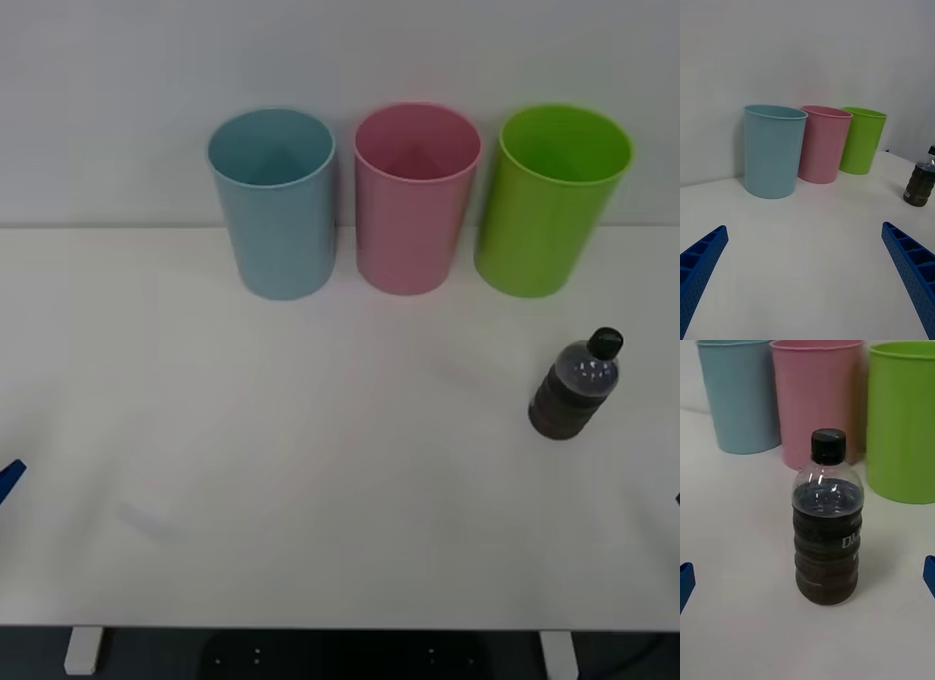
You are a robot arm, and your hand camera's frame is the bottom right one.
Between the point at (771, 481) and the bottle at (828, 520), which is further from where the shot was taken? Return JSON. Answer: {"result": "point at (771, 481)"}
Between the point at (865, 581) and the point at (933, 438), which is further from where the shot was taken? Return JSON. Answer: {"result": "point at (933, 438)"}
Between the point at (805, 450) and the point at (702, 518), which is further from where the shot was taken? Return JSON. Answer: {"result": "point at (805, 450)"}
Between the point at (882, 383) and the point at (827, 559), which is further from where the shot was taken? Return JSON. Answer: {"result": "point at (882, 383)"}
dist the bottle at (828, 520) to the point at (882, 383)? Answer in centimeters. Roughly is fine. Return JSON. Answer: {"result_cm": 25}
